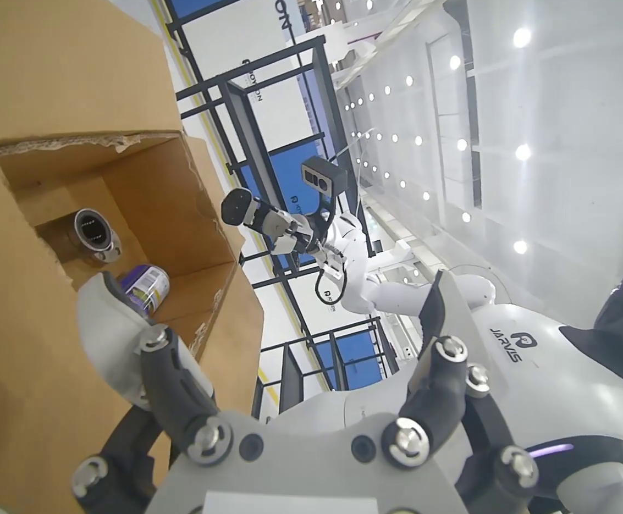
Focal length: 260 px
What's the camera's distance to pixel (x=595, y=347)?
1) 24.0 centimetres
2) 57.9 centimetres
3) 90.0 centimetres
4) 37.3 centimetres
4
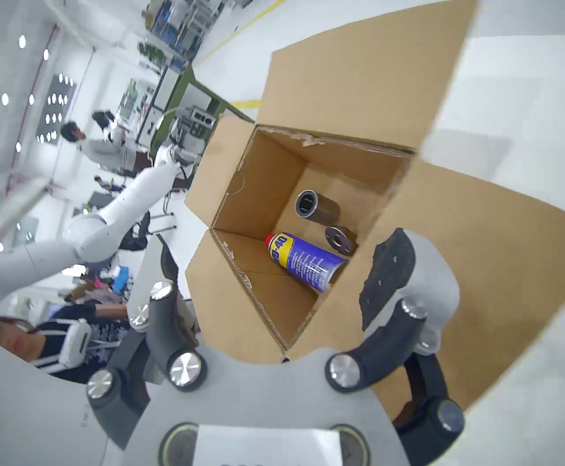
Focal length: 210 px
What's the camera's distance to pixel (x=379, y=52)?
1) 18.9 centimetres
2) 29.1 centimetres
1
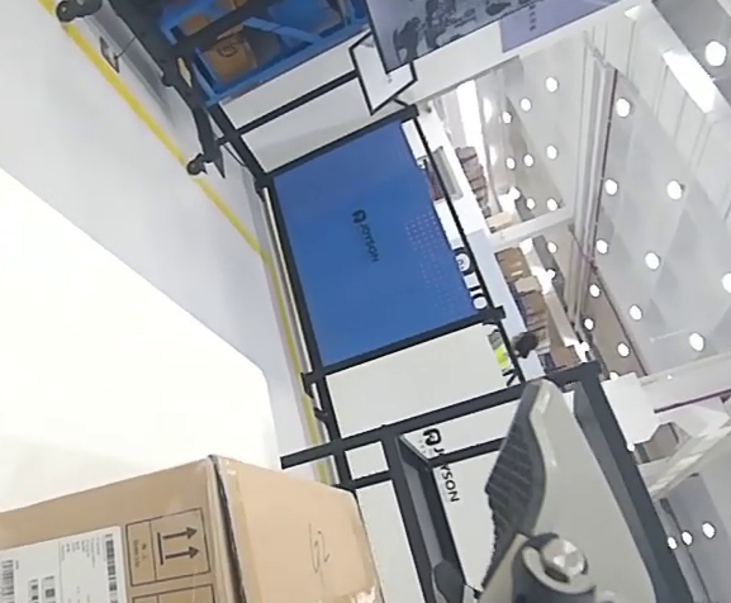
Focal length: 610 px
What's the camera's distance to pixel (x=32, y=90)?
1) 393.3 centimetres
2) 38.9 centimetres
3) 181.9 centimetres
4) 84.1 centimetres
3
